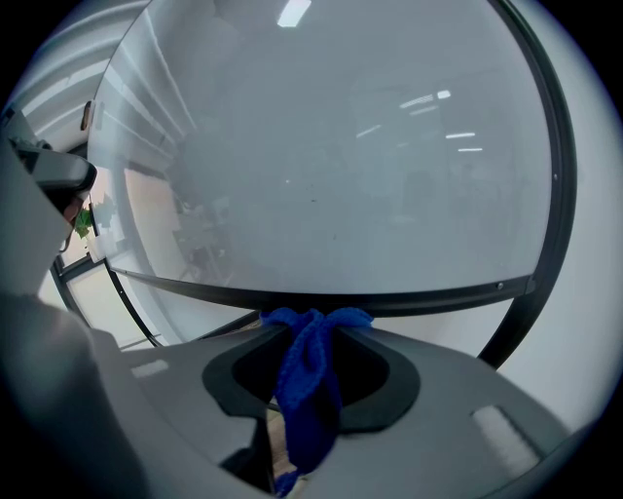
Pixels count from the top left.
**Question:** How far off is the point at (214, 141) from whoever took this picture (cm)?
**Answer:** 6.8 cm

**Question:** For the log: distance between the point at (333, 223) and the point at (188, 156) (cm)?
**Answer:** 11.0 cm

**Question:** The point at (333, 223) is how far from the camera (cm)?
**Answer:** 7.3 cm

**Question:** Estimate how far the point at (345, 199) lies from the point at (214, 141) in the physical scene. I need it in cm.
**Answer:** 8.6 cm

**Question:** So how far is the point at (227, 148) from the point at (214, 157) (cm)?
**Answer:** 1.1 cm

